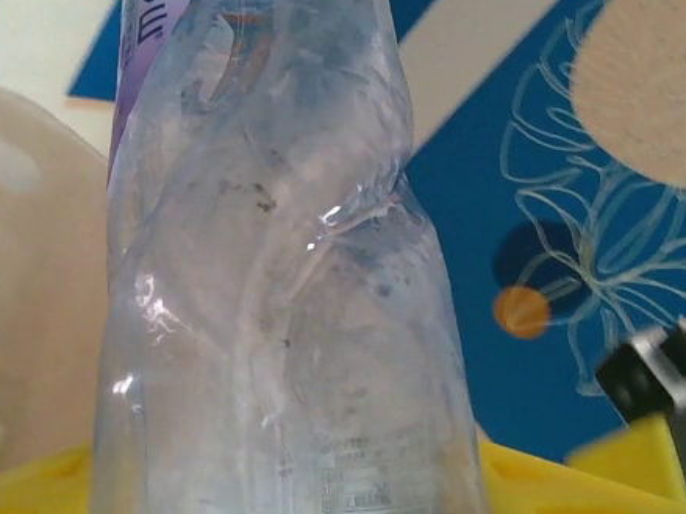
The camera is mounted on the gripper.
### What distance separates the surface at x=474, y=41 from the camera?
About 728 millimeters from the camera.

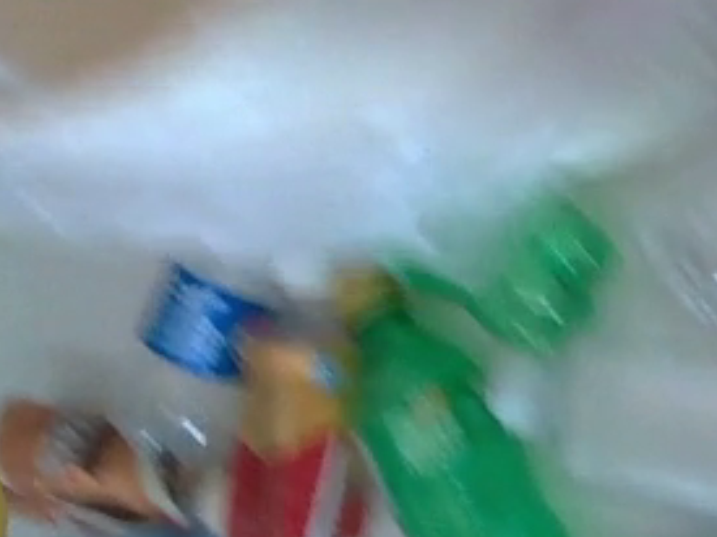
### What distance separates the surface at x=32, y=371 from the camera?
About 635 millimeters from the camera.

